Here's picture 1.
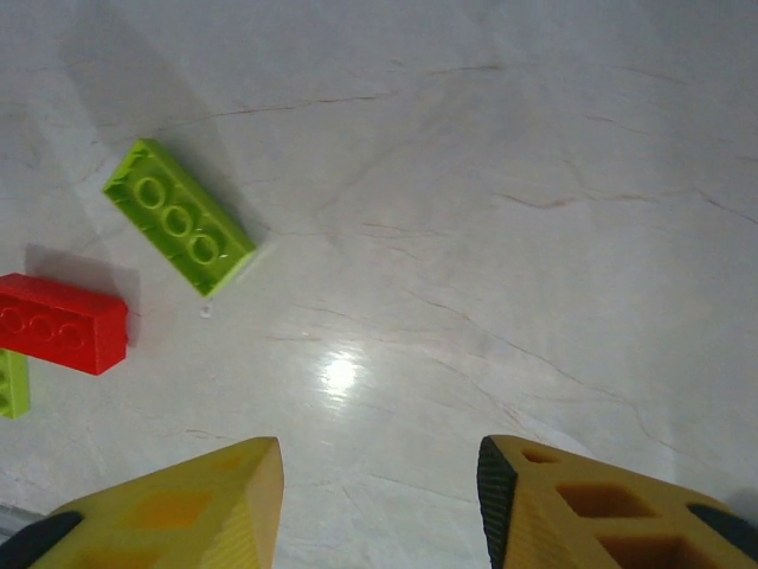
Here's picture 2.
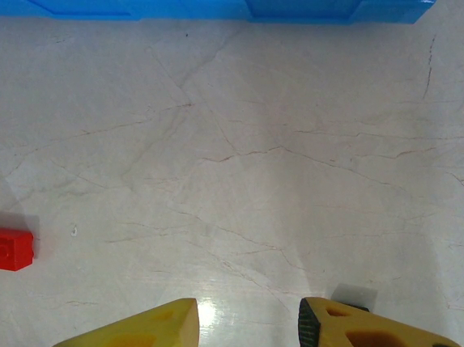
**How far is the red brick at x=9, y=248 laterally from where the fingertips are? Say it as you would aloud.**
left two hundred eleven millimetres

